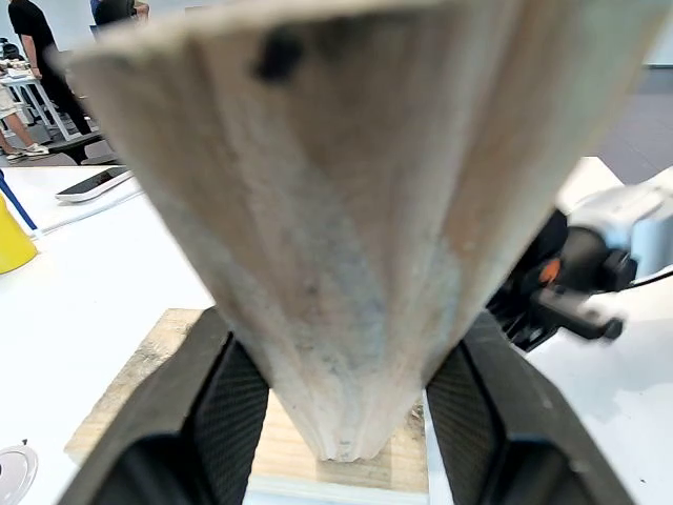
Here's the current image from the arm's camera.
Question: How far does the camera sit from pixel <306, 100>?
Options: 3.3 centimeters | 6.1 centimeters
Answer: 3.3 centimeters

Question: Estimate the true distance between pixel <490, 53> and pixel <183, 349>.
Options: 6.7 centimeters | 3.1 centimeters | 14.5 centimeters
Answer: 6.7 centimeters

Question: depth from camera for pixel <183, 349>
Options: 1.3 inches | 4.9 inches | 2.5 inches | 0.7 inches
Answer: 2.5 inches

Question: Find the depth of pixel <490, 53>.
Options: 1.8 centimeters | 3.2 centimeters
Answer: 3.2 centimeters

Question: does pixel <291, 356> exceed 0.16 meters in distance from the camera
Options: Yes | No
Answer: No

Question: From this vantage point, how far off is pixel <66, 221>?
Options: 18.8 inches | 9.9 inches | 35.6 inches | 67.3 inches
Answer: 18.8 inches

